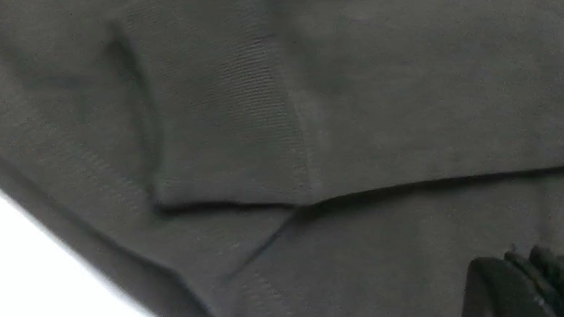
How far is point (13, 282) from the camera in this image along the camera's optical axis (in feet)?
0.817

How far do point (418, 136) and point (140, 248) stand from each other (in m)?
0.117

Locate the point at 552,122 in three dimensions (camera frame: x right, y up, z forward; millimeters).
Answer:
(110, 15, 273)

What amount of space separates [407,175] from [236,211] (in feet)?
0.226

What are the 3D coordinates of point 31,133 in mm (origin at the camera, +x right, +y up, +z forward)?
(-97, 10, 256)

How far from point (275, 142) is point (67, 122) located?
0.268 ft

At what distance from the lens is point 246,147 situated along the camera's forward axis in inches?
10.15

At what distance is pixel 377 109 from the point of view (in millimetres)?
266

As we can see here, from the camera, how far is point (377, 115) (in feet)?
0.873

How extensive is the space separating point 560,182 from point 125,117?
0.576ft

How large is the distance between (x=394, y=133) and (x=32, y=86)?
5.68 inches

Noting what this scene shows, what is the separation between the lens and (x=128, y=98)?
0.856 feet

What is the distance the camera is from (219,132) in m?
0.258

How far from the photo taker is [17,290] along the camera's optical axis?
0.816 ft

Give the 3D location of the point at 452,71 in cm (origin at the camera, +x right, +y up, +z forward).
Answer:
(6.9, 3.6, 27.2)

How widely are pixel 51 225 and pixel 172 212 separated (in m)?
0.046

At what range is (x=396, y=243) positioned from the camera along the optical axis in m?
0.260

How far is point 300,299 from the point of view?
0.254m
